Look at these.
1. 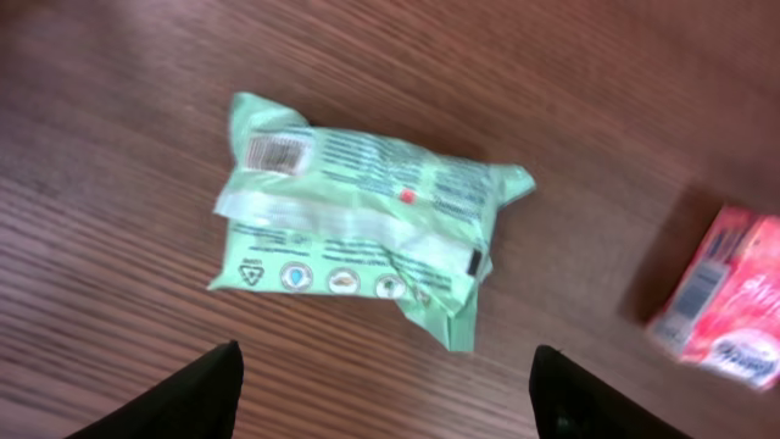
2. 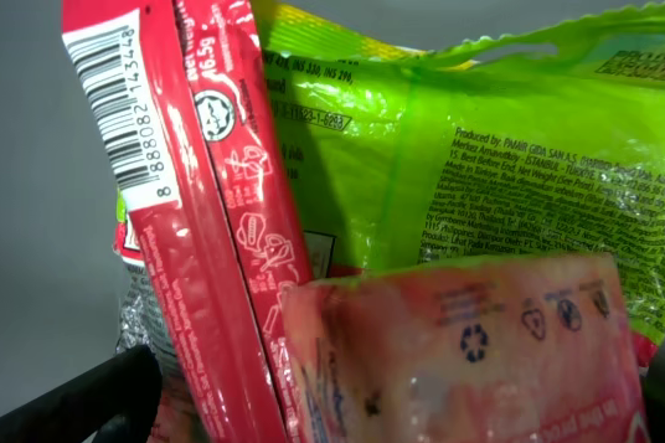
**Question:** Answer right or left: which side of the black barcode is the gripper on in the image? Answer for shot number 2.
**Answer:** Right.

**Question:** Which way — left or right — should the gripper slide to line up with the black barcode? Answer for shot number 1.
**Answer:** Right.

